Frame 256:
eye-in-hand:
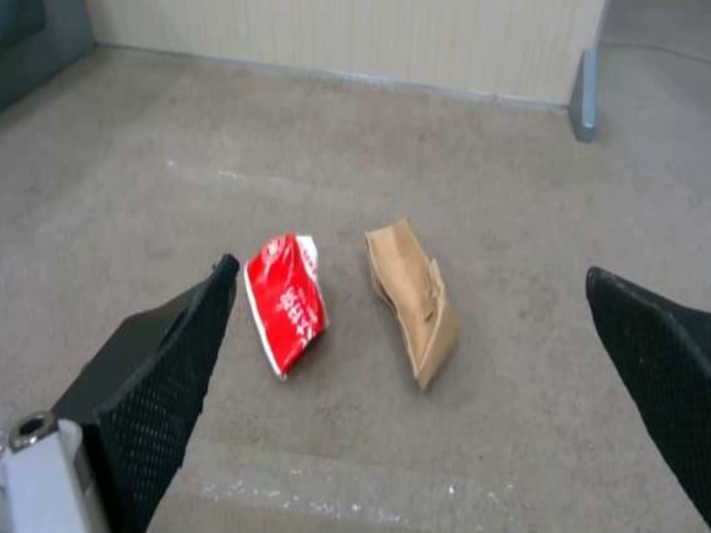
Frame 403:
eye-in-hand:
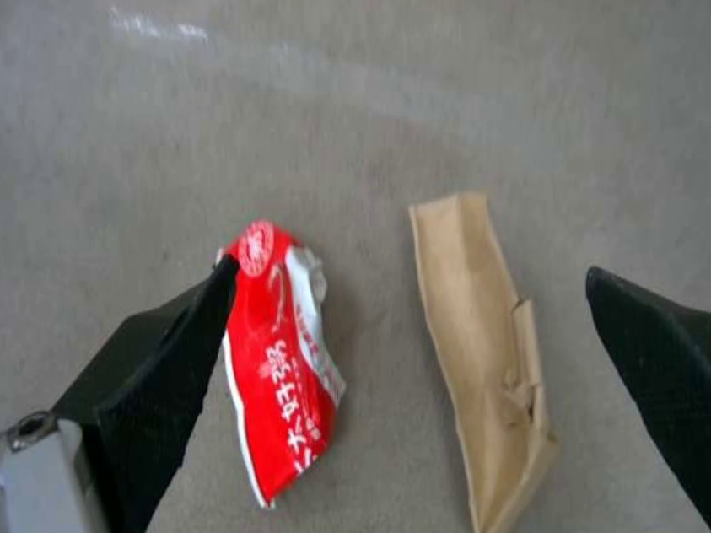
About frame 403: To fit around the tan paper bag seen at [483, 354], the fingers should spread 6.9 cm.
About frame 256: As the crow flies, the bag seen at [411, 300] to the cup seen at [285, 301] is 15.5 cm.
